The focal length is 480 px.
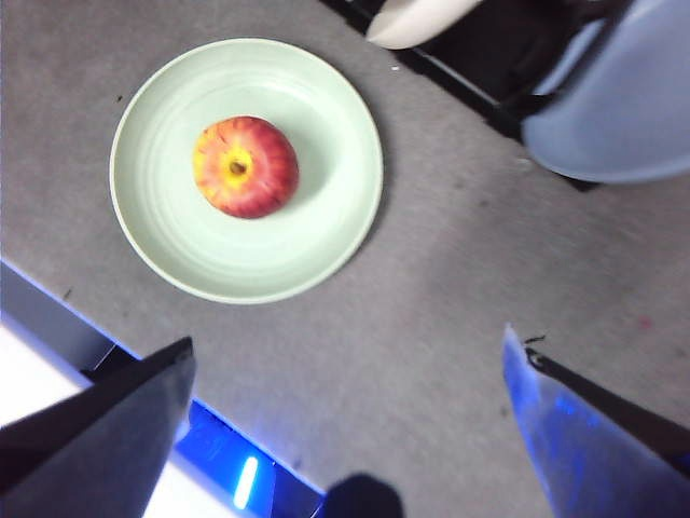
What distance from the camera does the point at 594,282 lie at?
1.275 ft

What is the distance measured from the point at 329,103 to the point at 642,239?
0.896 feet

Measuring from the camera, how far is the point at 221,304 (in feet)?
1.246

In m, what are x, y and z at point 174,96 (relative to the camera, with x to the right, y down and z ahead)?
(-0.141, -0.127, 0.384)

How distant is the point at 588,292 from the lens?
1.272 ft

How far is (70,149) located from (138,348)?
165 mm

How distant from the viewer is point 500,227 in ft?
1.282

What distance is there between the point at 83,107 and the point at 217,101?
0.105 meters

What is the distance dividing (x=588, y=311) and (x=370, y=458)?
205 millimetres

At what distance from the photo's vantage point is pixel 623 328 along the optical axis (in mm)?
386

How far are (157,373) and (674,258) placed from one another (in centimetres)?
41.5

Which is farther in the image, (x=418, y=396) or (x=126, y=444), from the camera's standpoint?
(x=418, y=396)

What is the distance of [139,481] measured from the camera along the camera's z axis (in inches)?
3.93

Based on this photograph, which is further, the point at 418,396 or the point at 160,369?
the point at 418,396

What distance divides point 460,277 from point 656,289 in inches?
6.13

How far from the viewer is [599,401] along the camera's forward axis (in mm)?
97

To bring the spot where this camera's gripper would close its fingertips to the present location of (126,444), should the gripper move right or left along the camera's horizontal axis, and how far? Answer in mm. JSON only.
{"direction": "left", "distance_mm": 43}

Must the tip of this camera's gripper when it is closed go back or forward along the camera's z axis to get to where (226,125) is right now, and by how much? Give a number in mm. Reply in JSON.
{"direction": "forward", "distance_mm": 201}

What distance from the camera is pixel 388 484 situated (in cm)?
37.0

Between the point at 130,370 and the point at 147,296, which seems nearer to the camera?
the point at 130,370

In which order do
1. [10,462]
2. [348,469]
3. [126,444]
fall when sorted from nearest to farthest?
[10,462], [126,444], [348,469]

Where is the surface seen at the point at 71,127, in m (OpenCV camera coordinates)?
(-0.223, -0.102, 0.386)

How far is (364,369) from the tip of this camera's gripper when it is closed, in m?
0.252

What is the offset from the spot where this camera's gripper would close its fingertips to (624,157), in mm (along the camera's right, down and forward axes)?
(164, -87, 162)

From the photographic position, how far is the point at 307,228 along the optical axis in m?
0.387

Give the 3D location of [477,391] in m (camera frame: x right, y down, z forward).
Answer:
(0.096, 0.104, 0.379)

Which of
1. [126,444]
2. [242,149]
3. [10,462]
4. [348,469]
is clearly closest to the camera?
[10,462]
